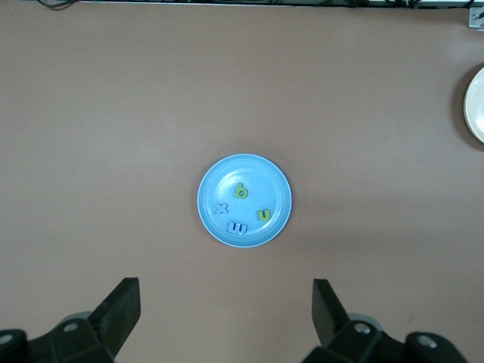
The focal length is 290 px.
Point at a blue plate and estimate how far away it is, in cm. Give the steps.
Location: (244, 192)
Edges: (197, 201), (291, 201)
Size in the image = 291 - 197 = 94 px
True size ~ 19.9 cm
Distance = focal length * true size / size in the image = 290 * 19.9 / 94 = 61.4 cm
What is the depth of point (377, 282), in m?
0.654
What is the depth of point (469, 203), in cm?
64.8
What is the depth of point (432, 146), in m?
0.643
